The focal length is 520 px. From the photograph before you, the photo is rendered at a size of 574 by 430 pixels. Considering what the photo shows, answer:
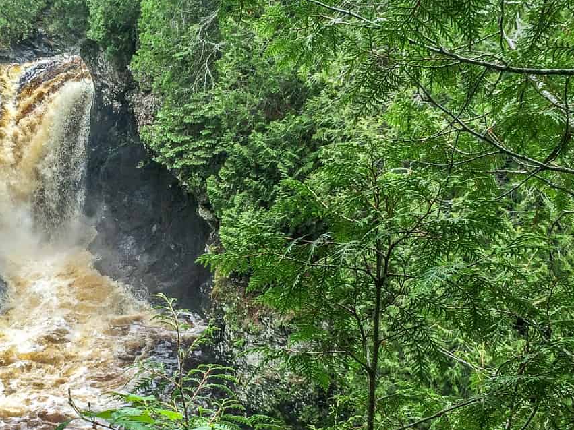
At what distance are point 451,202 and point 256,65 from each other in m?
7.28

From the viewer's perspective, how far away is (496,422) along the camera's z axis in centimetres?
185

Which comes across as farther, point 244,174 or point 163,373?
point 244,174

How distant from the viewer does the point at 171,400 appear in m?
2.03

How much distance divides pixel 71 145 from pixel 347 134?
9.99m

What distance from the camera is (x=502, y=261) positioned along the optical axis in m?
2.05

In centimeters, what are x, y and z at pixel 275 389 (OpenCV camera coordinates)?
(-17, 242, 705)

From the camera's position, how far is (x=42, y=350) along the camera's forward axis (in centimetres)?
918

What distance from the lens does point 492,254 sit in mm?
2080

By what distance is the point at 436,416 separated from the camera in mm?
1514

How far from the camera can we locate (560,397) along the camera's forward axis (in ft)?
5.50

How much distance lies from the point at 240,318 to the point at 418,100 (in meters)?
6.03

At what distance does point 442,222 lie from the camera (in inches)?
70.6

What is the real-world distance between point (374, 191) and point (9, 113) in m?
14.8

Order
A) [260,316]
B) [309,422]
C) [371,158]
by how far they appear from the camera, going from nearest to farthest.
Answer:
[371,158] < [309,422] < [260,316]

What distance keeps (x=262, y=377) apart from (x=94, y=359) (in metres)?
3.68

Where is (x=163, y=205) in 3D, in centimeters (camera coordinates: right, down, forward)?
(-292, -22, 1205)

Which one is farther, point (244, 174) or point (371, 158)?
point (244, 174)

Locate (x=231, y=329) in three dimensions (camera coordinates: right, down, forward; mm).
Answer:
(-912, 1876, 8303)

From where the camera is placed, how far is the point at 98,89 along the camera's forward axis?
14.0 meters

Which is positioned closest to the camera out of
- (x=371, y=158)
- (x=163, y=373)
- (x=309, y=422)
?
(x=371, y=158)

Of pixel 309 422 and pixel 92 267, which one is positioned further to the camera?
pixel 92 267

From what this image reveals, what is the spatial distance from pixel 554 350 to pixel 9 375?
29.7 feet
